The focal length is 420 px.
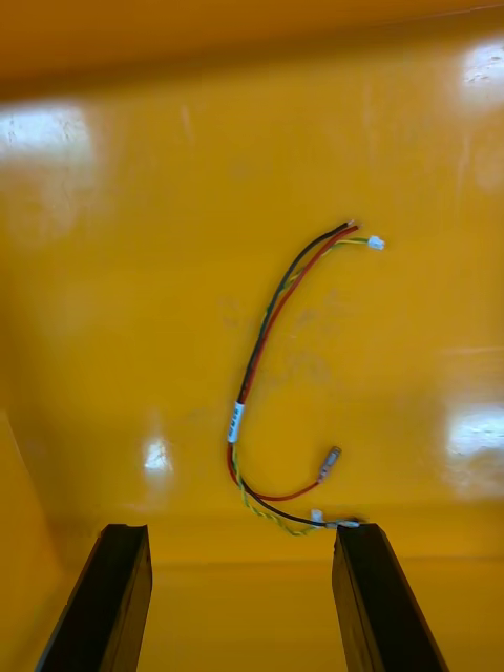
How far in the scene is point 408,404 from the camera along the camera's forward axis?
8.07 inches

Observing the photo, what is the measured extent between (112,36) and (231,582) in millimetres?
274

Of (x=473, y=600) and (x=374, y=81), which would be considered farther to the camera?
(x=473, y=600)

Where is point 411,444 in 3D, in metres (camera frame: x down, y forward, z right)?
(0.056, 0.213, 0.087)

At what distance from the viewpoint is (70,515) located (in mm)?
244

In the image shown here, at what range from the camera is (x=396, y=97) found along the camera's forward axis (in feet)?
0.516

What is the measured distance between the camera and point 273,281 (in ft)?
0.610

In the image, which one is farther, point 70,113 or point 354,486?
point 354,486

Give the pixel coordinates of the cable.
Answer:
(236, 421)

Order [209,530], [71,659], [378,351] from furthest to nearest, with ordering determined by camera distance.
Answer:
[209,530], [378,351], [71,659]

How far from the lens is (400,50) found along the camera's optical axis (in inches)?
5.97

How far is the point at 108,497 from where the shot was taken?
0.237 metres

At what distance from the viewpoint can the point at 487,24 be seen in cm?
14.7

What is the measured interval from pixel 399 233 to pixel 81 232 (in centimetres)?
13.8

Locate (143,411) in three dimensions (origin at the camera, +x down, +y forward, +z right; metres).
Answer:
(0.039, 0.215, -0.052)

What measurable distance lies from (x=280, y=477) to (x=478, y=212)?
15.9 cm

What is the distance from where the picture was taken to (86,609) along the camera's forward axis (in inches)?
3.13

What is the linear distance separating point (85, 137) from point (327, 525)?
0.231 m
